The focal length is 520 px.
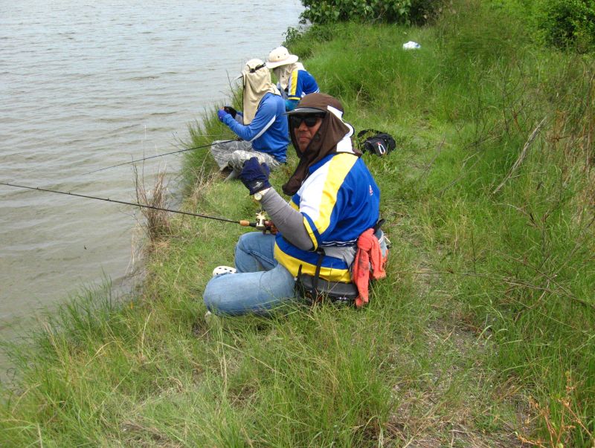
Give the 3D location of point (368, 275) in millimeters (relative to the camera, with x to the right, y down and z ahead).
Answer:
(401, 290, 2961)

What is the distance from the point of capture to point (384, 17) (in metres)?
11.7

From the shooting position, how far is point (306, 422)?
2.28m

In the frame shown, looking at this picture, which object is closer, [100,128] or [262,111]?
[262,111]

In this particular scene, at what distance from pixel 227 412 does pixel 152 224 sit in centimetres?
295

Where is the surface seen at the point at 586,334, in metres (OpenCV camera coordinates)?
(1.40, 0.54, 2.54)

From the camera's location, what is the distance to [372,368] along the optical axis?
252cm

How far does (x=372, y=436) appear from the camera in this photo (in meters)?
2.27

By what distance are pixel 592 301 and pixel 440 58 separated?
18.7ft

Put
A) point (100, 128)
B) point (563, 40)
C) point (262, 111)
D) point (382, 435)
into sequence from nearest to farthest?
point (382, 435), point (262, 111), point (563, 40), point (100, 128)

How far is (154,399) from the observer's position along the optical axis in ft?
8.68

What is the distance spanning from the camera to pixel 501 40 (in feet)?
23.0

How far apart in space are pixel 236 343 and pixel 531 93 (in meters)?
3.81

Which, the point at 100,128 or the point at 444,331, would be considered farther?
the point at 100,128

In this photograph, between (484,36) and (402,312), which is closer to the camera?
(402,312)

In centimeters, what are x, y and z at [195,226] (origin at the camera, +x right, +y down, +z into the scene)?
(-96, 2, 495)

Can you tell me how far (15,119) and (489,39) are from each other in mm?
7361

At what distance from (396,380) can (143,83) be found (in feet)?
30.9

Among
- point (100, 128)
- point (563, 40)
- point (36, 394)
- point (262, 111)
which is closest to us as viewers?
point (36, 394)

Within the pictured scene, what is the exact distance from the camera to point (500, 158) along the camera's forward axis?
15.3 feet

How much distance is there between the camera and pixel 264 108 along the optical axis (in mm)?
5738

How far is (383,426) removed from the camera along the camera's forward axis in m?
2.28

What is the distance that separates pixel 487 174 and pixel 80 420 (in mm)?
3685
